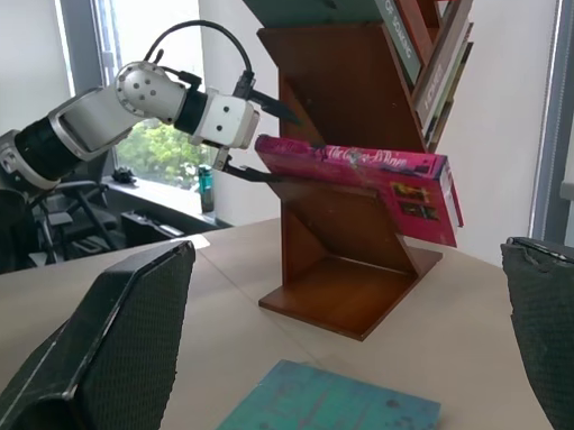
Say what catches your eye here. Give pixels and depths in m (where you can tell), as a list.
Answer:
- wooden bookshelf (342,225)
- book (358,173): 0.452 m

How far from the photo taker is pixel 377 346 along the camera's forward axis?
1.629 ft

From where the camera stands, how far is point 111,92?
1.481ft

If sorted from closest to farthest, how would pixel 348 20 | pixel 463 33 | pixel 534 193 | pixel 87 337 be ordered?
1. pixel 87 337
2. pixel 348 20
3. pixel 463 33
4. pixel 534 193

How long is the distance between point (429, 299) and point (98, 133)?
0.453m

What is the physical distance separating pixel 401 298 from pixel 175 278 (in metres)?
0.528

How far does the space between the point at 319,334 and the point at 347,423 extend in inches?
6.76

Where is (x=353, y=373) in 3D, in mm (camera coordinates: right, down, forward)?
(70, 165, 459)

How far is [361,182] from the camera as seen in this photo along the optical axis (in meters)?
0.464

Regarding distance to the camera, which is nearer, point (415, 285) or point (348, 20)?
point (348, 20)

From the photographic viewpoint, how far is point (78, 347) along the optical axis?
64 mm

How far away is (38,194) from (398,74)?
1.352ft

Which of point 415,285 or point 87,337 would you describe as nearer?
point 87,337

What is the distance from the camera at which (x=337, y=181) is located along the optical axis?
48.5cm

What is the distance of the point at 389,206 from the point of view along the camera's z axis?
1.570 feet

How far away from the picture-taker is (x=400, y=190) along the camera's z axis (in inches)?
17.32

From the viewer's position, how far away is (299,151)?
0.490m

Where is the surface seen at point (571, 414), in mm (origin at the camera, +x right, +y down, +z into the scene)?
(48, 34, 72)
